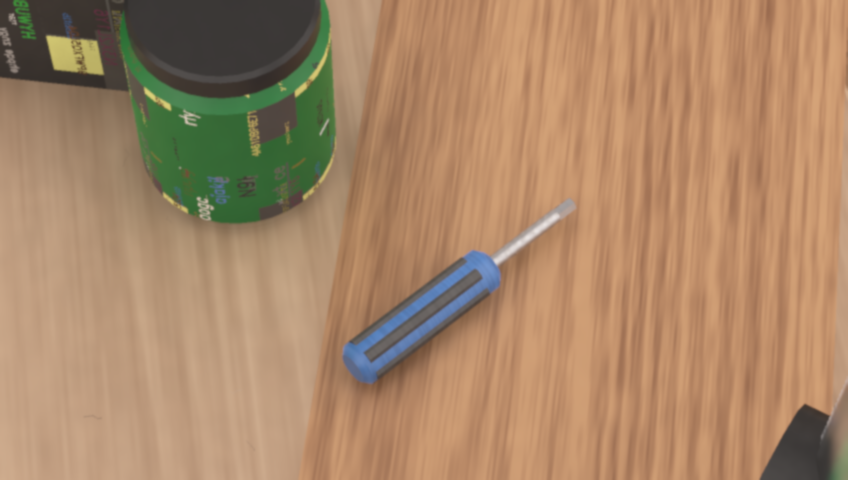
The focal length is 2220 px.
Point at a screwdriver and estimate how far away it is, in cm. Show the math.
Position in the image: (437, 304)
Endpoints: (349, 371), (574, 202)
Size in pixels = sqrt((574 - 349)**2 + (371 - 202)**2) = 281 px
Actual size ~ 13.0 cm
Depth = focal length * actual size / size in pixels = 2220 * 13.0 / 281 = 102.7 cm
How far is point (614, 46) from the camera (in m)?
1.06
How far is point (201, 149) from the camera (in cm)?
95.0
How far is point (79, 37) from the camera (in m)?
1.01
